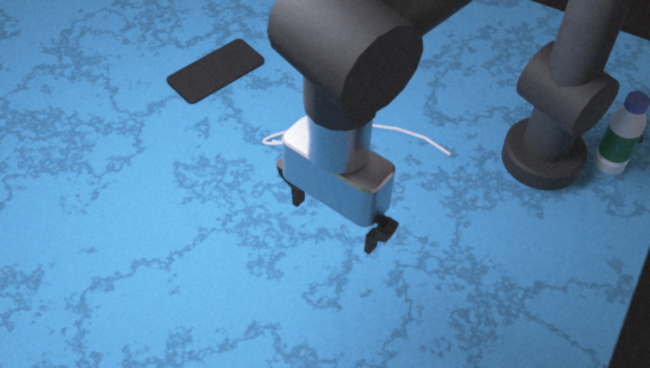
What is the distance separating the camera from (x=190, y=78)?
1.20 meters

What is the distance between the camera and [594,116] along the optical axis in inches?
39.63

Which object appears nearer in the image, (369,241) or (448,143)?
(369,241)

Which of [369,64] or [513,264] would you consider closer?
[369,64]

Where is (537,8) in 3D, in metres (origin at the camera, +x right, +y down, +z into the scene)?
(0.353, -0.290, 1.331)

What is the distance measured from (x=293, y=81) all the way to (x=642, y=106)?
1.626 feet

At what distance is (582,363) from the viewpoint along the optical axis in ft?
3.08

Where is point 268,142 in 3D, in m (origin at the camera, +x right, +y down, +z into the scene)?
(-0.080, -0.059, 1.133)

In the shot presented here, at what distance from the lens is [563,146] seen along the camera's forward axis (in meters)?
1.06

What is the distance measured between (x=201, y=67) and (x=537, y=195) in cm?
52.8

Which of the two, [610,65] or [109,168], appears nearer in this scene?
[109,168]

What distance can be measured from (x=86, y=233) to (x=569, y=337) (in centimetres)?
61.7

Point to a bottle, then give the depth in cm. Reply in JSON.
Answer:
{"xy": [622, 133], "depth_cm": 105.4}

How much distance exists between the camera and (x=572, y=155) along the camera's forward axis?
1090mm

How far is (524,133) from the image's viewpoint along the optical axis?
1.11 meters

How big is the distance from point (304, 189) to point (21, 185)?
0.50 meters

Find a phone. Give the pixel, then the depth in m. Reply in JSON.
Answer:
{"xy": [215, 70], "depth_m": 1.215}

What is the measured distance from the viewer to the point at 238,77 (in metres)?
1.21

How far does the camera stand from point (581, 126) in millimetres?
998
